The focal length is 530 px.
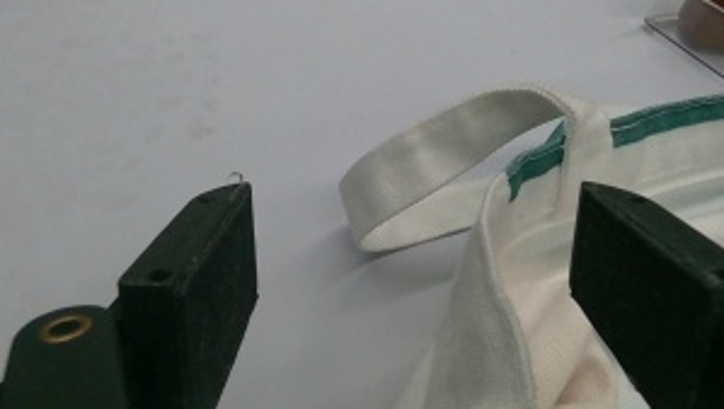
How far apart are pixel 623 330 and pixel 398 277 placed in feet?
0.411

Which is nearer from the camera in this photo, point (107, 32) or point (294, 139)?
point (294, 139)

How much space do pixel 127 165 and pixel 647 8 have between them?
0.395 metres

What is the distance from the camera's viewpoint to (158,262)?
7.2 centimetres

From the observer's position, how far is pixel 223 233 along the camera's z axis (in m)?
0.082

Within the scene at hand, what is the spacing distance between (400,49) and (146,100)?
156 mm

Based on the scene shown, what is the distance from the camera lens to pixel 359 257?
0.701 ft

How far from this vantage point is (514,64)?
33.1 cm

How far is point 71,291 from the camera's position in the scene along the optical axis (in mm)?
193

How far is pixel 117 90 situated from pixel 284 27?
11.5 cm

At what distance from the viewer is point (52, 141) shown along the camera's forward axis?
0.817 feet

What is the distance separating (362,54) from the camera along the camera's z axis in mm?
325

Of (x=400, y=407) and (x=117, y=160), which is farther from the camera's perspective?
(x=117, y=160)

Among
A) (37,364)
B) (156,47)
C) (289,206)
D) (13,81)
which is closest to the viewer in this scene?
(37,364)

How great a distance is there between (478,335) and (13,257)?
0.623 feet

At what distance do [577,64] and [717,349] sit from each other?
11.97 inches

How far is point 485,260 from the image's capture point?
9.6 centimetres

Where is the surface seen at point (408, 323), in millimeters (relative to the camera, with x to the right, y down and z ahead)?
(17, 43, 195)

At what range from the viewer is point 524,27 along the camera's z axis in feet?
1.200

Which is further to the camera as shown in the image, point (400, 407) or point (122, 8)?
point (122, 8)

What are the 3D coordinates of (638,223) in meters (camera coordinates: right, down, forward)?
(0.045, 0.003, 0.085)

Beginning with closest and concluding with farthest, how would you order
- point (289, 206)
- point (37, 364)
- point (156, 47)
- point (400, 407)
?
point (37, 364)
point (400, 407)
point (289, 206)
point (156, 47)

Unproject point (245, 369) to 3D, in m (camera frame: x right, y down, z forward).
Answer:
(-0.039, 0.055, 0.178)
